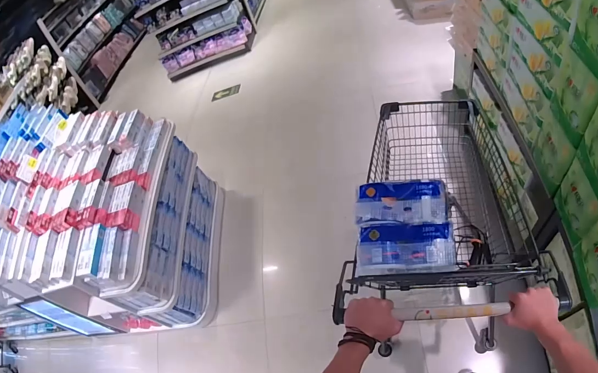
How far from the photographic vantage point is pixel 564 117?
2.540ft

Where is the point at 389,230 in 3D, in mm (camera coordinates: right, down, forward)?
(197, 94, 710)

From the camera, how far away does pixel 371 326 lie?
0.59m

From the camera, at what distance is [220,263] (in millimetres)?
1997

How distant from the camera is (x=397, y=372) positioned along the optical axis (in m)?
1.34

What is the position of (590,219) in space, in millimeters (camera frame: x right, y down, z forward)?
(797, 61, 680)

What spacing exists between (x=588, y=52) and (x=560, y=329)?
2.284 ft

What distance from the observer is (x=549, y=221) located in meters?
0.96

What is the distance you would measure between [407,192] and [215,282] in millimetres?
1484

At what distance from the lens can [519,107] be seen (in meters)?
1.09

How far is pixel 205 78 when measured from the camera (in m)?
3.28

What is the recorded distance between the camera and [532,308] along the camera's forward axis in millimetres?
484

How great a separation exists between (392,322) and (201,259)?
4.682 ft

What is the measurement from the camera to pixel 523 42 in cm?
94.1

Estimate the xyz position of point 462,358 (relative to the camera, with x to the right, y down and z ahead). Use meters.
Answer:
(0.709, 0.772, 1.242)
